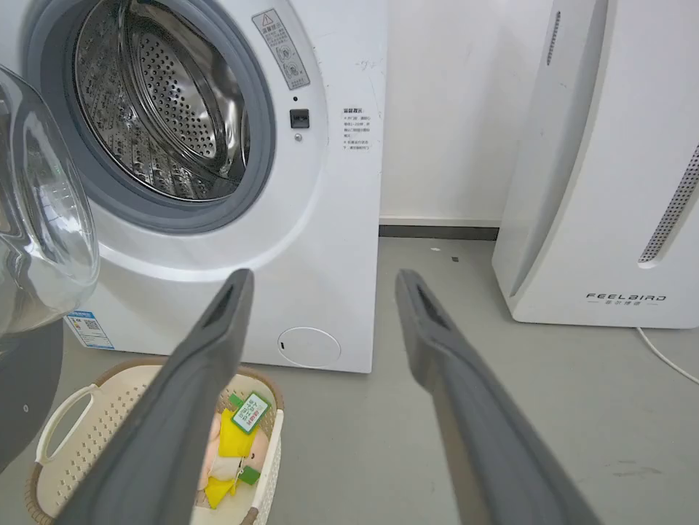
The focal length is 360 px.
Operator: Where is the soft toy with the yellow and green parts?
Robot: It is in the basket on the floor, in front of the washing machine.
Operator: When you look at this picture and think about how far things are from the camera, which would you say is nearer, the spot at pixel (655, 43) or the spot at pixel (639, 286)?
Robot: spot at pixel (655, 43)
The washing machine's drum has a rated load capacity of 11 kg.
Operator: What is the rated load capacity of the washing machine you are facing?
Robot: 11 kg
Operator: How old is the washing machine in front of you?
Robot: I can't tell the washing machine's age from this photo.
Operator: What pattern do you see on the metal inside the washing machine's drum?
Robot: Rows of small round holes
